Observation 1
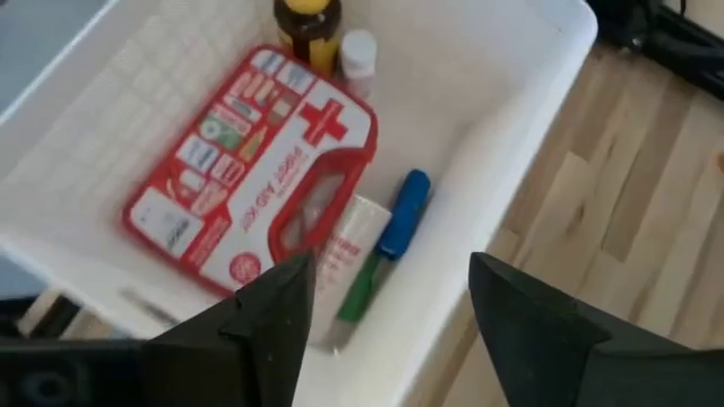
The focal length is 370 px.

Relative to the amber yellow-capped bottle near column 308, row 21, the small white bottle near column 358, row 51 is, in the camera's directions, 2.0 inches right, 0.7 inches down and 1.2 inches forward.
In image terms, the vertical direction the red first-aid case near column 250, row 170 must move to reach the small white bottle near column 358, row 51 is up.
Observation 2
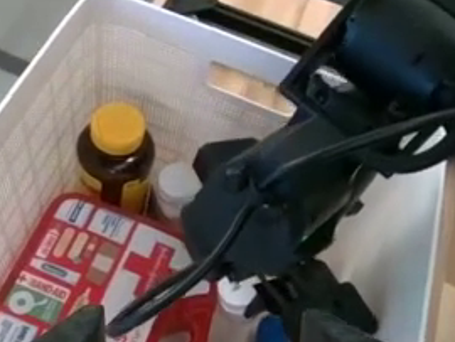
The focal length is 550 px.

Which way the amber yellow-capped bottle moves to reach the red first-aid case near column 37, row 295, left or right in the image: left.
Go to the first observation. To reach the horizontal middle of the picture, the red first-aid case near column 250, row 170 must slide right.
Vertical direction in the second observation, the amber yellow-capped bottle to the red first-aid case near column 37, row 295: down.
